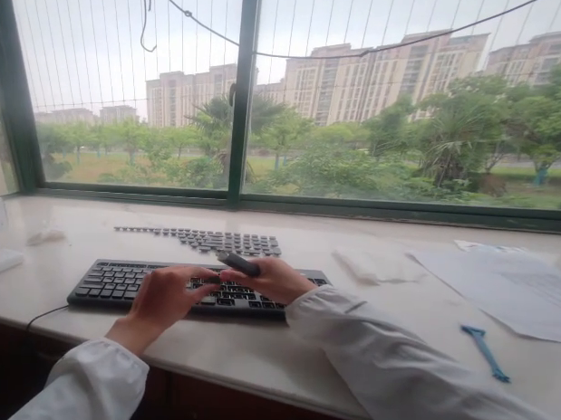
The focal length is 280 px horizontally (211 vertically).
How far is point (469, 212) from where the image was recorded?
1.10m

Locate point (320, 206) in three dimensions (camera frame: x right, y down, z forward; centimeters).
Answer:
(12.0, -1.5, 104.6)

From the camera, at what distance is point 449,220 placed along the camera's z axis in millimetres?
1089

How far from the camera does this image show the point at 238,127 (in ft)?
3.00

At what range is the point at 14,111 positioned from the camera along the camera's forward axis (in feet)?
2.75

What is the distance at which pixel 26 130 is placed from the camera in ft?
2.88

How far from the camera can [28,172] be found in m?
0.95

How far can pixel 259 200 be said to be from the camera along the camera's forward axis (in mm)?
1007

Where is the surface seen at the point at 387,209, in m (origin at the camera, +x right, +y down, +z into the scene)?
(0.312, -0.002, 1.087)

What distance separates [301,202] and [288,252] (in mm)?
389

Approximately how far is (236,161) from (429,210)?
63.0 cm

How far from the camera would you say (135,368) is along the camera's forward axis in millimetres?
257

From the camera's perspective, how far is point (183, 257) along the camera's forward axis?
0.58 meters

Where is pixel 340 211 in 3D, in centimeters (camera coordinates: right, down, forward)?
(17.8, 0.6, 105.4)
